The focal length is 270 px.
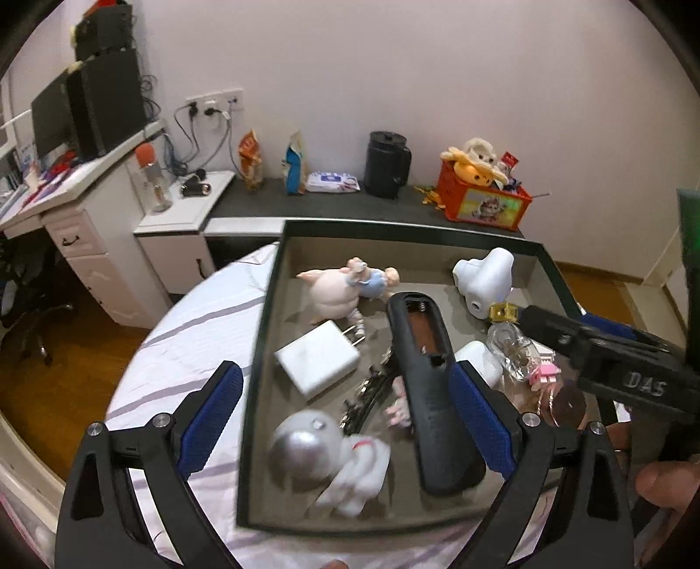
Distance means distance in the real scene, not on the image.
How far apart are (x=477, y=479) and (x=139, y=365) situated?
0.910 feet

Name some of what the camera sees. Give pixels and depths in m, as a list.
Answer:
- dark-rimmed box (481, 240): 0.242 m
- silver-headed astronaut toy (319, 455): 0.124 m
- pig figurine (337, 288): 0.198 m
- white charger (316, 360): 0.181 m
- black remote (431, 394): 0.151 m

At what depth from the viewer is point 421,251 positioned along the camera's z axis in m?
0.251

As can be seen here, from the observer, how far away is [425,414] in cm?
14.3

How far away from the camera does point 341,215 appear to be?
2.798ft

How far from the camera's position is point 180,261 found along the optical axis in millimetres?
852

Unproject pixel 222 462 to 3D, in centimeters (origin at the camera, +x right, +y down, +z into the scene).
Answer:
(-8.5, 12.3, 14.7)

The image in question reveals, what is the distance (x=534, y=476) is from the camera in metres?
0.043

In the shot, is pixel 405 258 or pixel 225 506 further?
pixel 405 258

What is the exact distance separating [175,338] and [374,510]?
0.213 metres

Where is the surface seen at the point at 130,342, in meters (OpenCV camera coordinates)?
(-0.959, 0.243, 0.917)

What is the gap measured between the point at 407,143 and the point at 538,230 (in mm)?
900

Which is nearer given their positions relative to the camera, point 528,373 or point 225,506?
point 225,506

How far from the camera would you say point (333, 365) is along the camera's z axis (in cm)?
18.0

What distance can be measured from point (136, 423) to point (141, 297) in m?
0.907

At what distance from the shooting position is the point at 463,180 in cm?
77.8

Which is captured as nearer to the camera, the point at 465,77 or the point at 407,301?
the point at 407,301

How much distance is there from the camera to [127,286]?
0.740 metres
